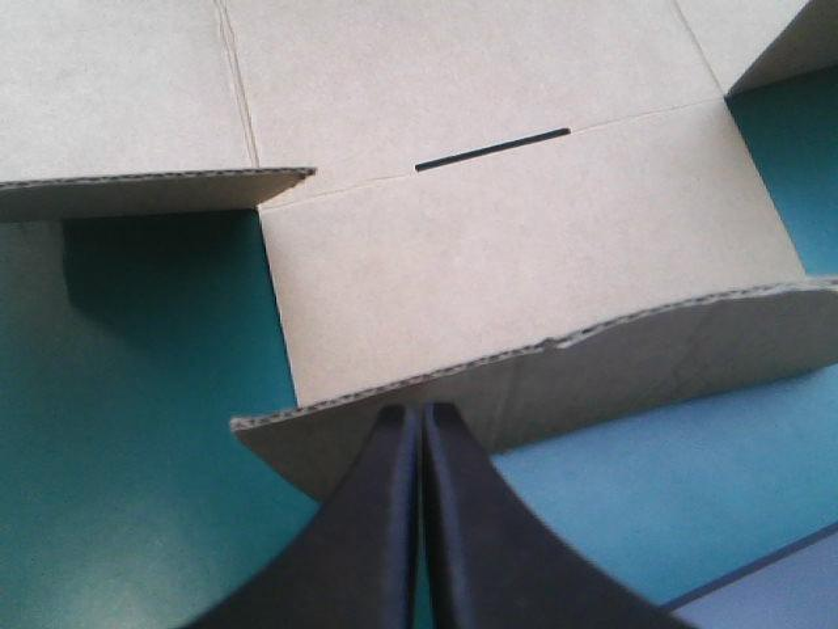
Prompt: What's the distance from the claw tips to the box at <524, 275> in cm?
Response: 12.2 centimetres away.

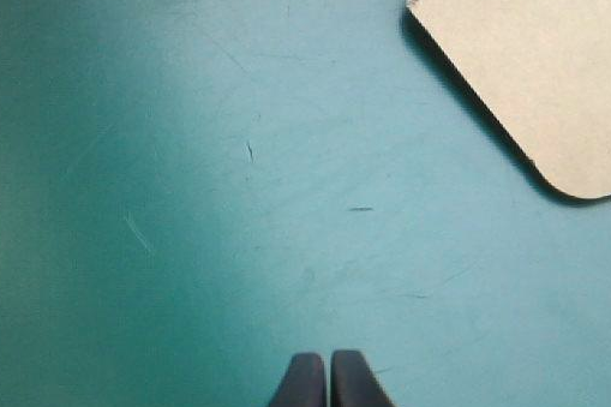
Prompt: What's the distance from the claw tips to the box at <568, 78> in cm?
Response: 19.4 centimetres away.

